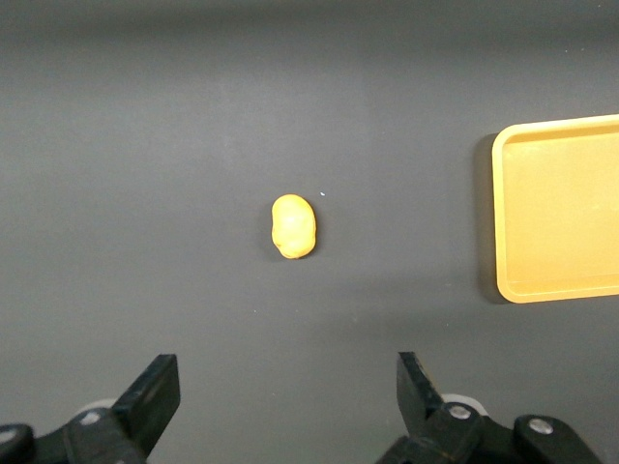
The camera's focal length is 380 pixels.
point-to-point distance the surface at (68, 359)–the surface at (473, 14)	83 cm
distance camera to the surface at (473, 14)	54 cm
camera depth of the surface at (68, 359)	62 cm
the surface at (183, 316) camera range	60 cm
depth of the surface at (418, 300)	59 cm
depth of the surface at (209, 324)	60 cm
